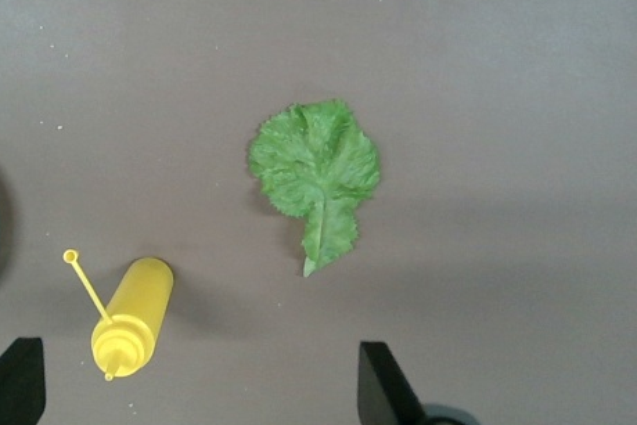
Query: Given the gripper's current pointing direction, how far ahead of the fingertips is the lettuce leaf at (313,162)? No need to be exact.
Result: 35 cm along the approach axis.
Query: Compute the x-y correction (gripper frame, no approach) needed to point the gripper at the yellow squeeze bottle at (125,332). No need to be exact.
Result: The gripper should go 7 cm left and 9 cm down.
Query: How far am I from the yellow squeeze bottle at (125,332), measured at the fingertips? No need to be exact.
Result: Distance is 24 cm.
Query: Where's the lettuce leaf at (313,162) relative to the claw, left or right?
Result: The answer is right.
